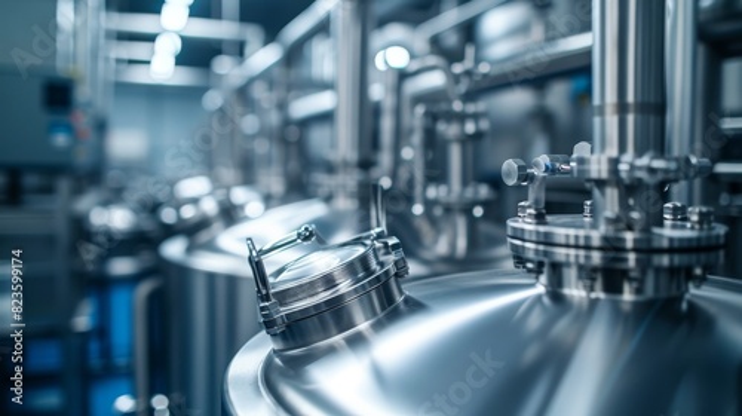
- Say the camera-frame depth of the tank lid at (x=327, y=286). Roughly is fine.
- Approximately 2.8 meters.
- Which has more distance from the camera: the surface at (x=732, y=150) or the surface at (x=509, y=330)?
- The surface at (x=732, y=150) is deeper.
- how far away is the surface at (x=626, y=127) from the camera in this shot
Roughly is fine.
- It's roughly 2.7 meters from the lens.
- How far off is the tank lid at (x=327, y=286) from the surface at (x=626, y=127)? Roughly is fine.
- I'd say 0.9 meters.
